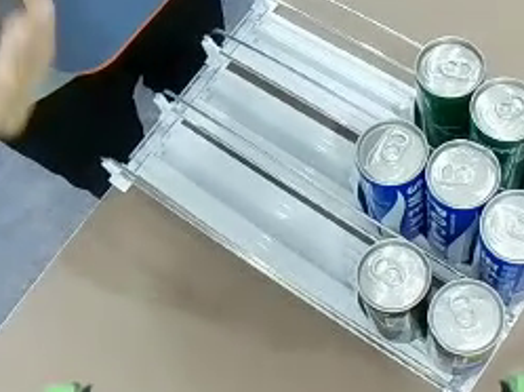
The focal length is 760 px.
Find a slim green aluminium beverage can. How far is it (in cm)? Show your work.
Location: (449, 72)
Edge pixels: (417, 91), (474, 91)
Size in the image = 474 − 417 = 57 px
Actual size ≈ 4.1 cm
Distance = focal length × actual size / size in the image = 760 × 4.1 / 57 = 54.7 cm
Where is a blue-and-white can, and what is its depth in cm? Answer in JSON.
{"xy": [518, 226], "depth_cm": 48.9}
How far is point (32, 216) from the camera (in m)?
1.724
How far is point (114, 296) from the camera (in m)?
0.665
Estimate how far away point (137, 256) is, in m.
0.676
